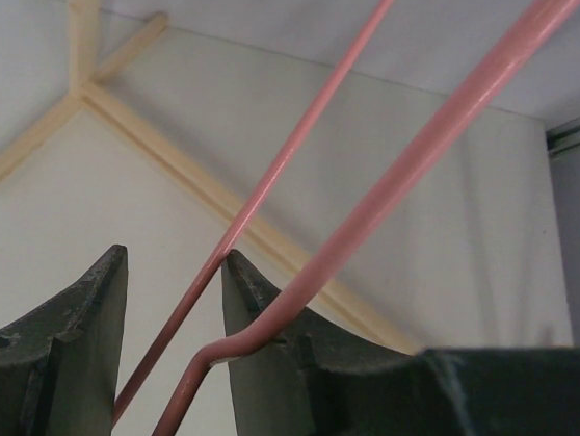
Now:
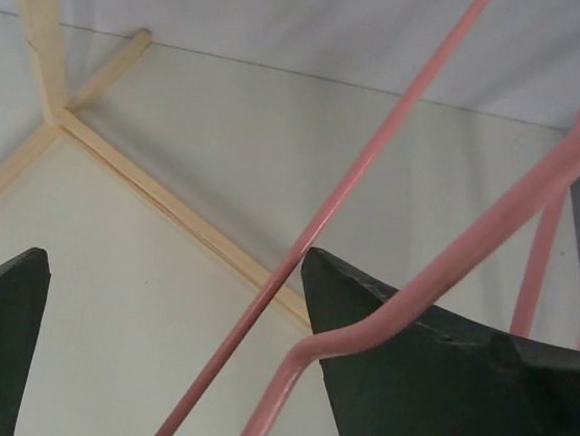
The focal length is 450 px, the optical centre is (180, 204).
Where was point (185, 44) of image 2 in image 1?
[199, 28]
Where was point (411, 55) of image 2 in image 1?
[407, 43]
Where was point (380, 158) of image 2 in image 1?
[378, 140]
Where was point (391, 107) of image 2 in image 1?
[387, 94]
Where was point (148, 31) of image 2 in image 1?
[164, 15]
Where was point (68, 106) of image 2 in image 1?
[91, 79]
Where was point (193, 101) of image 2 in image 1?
[206, 81]
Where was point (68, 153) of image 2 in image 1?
[89, 124]
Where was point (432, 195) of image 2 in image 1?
[426, 174]
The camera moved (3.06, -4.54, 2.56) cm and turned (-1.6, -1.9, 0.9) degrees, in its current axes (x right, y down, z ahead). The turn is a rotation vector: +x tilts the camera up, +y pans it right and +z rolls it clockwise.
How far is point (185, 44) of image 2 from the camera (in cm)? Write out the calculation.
In image 1: (199, 28)
Lens distortion: small
With the camera's turn undone = (199, 28) rotated by (1.6, 1.9, -0.9) degrees = (211, 13)
Parallax in y = 13 - 44 = -31 px
Pixels from centre = 13 - 204 = -191 px
Depth = (focal length * move down - pixels from centre * move ahead) / parallax = (450 * (-4.54) - (-191) * 2.56) / (-31) = (-2043 - (-488.96)) / (-31) = -1554.04 / (-31) = 50.1 cm
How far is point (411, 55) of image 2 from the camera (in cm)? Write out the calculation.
In image 1: (407, 43)
Lens distortion: small
With the camera's turn undone = (407, 43) rotated by (1.6, 1.9, -0.9) degrees = (426, 22)
Parallax in y = 22 - 55 = -33 px
Pixels from centre = 22 - 204 = -182 px
Depth = (focal length * move down - pixels from centre * move ahead) / parallax = (450 * (-4.54) - (-182) * 2.56) / (-33) = (-2043 - (-465.92)) / (-33) = -1577.08 / (-33) = 47.8 cm
